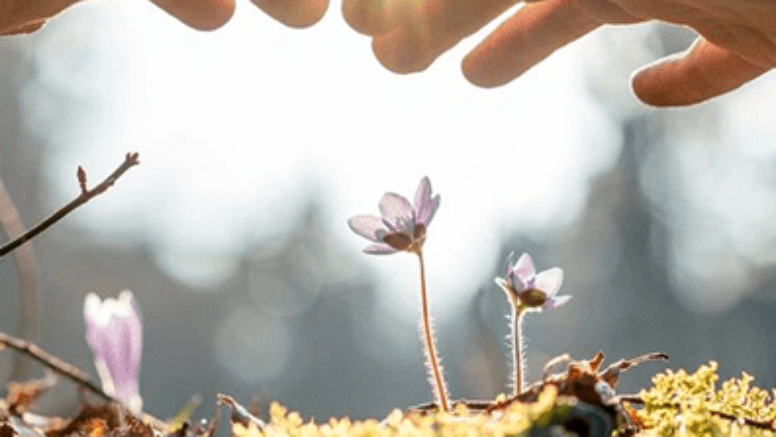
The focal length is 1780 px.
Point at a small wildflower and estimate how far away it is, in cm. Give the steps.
Location: (410, 240)
Opposite edges: (392, 194), (445, 410)
Apparent size = sqrt((445 - 392)^2 + (410 - 194)^2) = 222 px
Physical size: about 5.8 cm
Distance = focal length * physical size / apparent size = 1780 * 5.8 / 222 = 46.5 cm
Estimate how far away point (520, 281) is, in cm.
46.4
